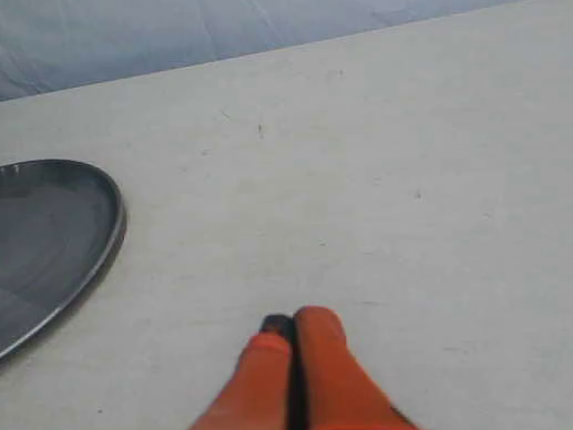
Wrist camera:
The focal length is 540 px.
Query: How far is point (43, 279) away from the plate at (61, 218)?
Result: about 0.069 m
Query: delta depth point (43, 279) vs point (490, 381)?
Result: about 0.121 m
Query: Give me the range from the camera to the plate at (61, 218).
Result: about 0.449 m
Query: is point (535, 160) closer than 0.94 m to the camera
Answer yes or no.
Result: yes
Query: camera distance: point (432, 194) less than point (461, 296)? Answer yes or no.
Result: no
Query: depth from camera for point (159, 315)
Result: about 0.354 m
